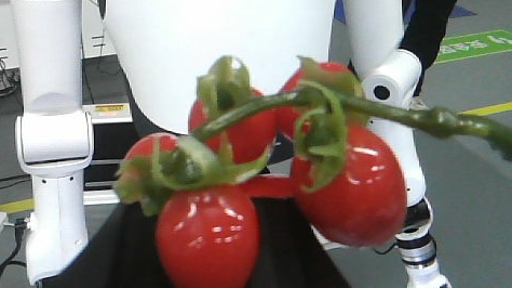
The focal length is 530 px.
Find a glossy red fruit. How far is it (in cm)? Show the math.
Pixel: (206, 228)
Edge pixels: (160, 258), (255, 258)
Size in the image = 255 − 160 = 95 px
Physical size ≈ 1.6 cm
Distance = focal length × physical size / size in the image = 530 × 1.6 / 95 = 8.9 cm
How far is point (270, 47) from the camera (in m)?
0.64
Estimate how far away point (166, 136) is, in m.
0.10
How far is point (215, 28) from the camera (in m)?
0.61
